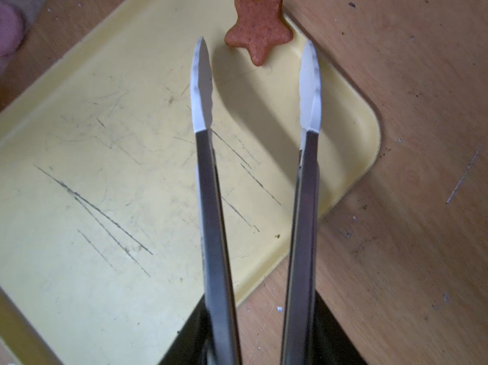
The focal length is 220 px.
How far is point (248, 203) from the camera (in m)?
0.17
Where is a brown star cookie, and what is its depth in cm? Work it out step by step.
Location: (258, 30)
Edge pixels: (224, 38), (285, 19)
Size in the image = sqrt((285 - 224)**2 + (38 - 19)**2) = 64 px
True size ~ 4.9 cm
Depth = focal length * true size / size in the image = 220 * 4.9 / 64 = 16.8 cm
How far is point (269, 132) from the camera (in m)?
0.18
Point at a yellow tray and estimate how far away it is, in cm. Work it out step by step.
Location: (75, 221)
Edge pixels: (47, 71), (249, 294)
Size in the image = sqrt((249 - 47)**2 + (294 - 71)**2) = 301 px
True size ~ 23.3 cm
Depth = focal length * true size / size in the image = 220 * 23.3 / 301 = 17.0 cm
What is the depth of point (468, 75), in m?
0.18
